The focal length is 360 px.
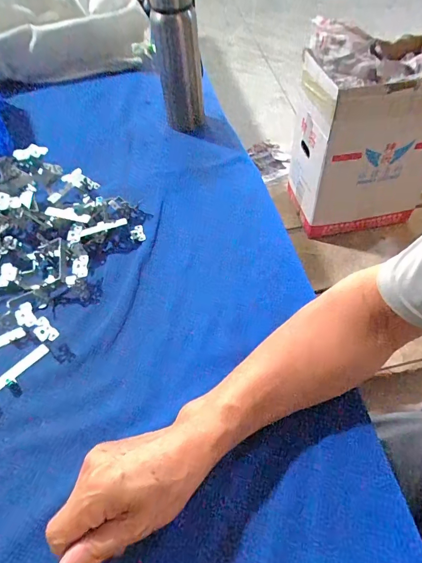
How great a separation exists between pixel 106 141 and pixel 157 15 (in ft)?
0.729

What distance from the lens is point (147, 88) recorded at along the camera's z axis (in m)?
0.663

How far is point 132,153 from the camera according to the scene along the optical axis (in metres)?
0.651

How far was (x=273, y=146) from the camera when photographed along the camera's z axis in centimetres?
178.6

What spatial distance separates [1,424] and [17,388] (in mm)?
36

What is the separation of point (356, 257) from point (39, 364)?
114.1 centimetres

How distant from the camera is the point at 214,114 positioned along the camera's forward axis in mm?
714

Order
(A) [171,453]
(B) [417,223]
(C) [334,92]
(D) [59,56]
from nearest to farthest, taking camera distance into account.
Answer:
(A) [171,453]
(D) [59,56]
(C) [334,92]
(B) [417,223]

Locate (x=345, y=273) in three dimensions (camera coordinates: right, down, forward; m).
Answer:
(0.471, -0.029, 1.239)

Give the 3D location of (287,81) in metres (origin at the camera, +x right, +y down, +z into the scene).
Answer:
(0.499, -1.308, 2.292)

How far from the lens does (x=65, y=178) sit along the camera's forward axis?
0.565m

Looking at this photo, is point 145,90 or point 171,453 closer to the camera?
point 171,453

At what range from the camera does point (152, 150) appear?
642 millimetres

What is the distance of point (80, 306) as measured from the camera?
1.482 feet

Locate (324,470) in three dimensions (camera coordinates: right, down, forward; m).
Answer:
(0.107, 0.178, 0.339)

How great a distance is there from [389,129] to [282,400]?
3.138 feet

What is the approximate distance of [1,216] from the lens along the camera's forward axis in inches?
19.50

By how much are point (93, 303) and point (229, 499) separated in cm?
26.8

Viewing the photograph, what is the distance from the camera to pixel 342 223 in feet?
4.140

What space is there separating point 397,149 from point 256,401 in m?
1.020

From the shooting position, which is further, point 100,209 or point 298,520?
point 100,209

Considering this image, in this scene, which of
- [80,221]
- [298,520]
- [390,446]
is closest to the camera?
[298,520]

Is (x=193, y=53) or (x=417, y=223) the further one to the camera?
(x=417, y=223)
